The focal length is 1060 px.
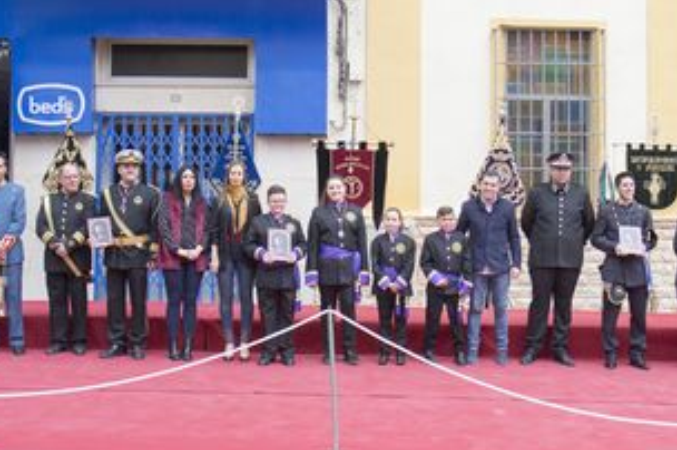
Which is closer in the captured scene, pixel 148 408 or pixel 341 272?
pixel 148 408

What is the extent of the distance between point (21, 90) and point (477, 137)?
5806 mm

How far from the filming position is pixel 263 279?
10.2 meters

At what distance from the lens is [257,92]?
44.0 feet

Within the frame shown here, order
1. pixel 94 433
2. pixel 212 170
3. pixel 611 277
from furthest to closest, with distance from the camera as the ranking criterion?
pixel 212 170 → pixel 611 277 → pixel 94 433

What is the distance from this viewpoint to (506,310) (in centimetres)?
1050

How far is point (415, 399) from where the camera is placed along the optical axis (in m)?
8.54

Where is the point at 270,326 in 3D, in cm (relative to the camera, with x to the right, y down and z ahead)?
(-66, 99, 1036)

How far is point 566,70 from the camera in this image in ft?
45.3

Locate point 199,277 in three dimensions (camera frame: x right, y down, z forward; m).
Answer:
(-1.37, 0.52, 10.53)

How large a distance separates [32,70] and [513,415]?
8274mm

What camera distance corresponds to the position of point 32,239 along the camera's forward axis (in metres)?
13.4

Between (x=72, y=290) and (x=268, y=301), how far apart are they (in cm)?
202

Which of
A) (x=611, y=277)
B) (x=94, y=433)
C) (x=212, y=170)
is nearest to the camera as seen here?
(x=94, y=433)

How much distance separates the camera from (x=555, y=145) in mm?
13764

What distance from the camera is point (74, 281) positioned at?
10.7m

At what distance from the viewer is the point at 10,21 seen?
44.4 feet

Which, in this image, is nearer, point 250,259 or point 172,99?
point 250,259

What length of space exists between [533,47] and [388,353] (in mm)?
5259

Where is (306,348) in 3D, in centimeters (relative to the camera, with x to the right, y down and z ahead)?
(-33, 128, 1100)

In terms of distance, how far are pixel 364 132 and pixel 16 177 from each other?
4.41 metres

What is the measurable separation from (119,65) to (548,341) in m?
6.70
